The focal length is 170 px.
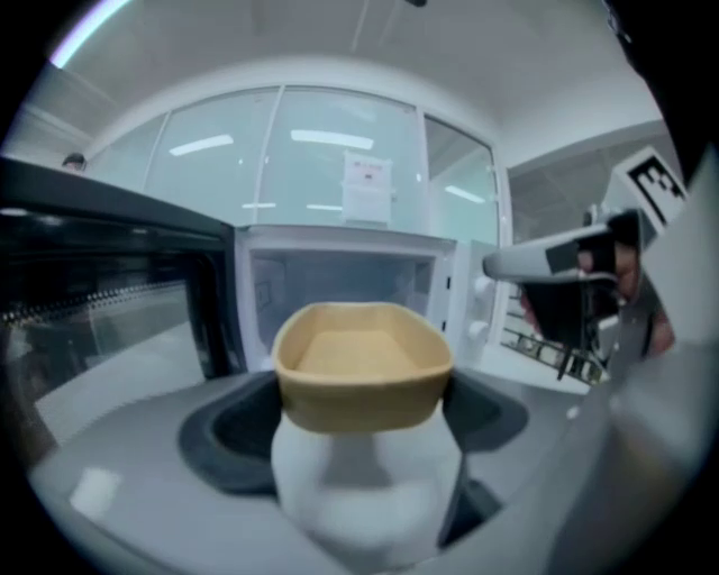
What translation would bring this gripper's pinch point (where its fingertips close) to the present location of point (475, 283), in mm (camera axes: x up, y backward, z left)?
(61, -132, -176)

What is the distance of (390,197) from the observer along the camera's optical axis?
1.00 m

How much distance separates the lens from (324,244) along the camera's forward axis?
0.21m

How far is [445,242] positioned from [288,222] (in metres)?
0.90

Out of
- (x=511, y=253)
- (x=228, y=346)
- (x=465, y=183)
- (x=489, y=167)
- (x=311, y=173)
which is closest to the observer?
(x=511, y=253)

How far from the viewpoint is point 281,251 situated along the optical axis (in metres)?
0.21

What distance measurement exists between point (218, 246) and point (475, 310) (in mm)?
365

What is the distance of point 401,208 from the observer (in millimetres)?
1030

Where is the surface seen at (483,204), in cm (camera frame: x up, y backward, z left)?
(83.3, -136.9, -121.6)

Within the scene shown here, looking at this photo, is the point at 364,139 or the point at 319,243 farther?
the point at 364,139

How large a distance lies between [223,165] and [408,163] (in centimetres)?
122.2

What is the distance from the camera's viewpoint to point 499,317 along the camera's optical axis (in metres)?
1.27

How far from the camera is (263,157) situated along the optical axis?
0.80 meters

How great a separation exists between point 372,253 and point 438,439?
299 millimetres

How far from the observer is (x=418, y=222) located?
106.8 cm

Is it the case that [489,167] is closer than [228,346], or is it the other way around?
[228,346]

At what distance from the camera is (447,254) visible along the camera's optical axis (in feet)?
0.83

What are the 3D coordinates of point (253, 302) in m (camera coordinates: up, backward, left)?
(-0.019, -0.203, 0.143)

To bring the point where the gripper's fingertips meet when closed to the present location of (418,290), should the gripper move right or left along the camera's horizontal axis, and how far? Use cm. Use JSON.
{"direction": "right", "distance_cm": 9.7}

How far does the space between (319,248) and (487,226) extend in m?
1.80

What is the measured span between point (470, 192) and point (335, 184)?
4.807ft

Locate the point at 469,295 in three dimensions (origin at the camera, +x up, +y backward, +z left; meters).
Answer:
(-0.012, -0.244, -0.172)

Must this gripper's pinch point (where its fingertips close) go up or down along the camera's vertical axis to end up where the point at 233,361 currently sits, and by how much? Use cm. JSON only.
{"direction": "down", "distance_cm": 3.5}

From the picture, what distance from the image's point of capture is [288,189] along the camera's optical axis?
0.86 meters

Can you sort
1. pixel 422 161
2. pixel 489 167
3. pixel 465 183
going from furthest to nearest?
pixel 465 183 > pixel 489 167 > pixel 422 161

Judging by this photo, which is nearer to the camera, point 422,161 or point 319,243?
point 319,243

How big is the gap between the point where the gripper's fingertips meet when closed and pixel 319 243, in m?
0.16
